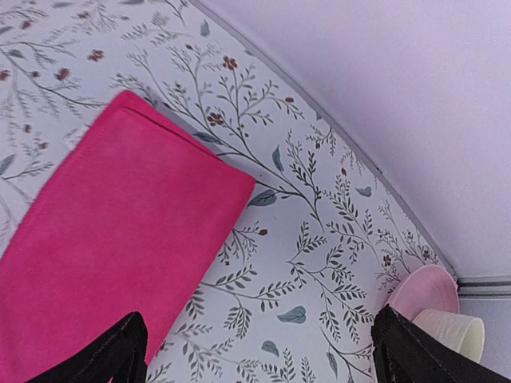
Looking at the image, how far left or right of the fingertips is the pink towel at <112, 239> in centimeters?
left: 11.5
How far ahead, along the approach direction, is the pink towel at <112, 239> from the gripper fingers in centimeters? Just the number.
9.5
If I want the fingers aimed exactly at the cup at <451, 332>, how do I shift them without going forward in centimeters?
right: 22.7; down: 16.1
Going 4.6 cm along the direction the fingers point: short of the cup at <451, 332> still?
Yes
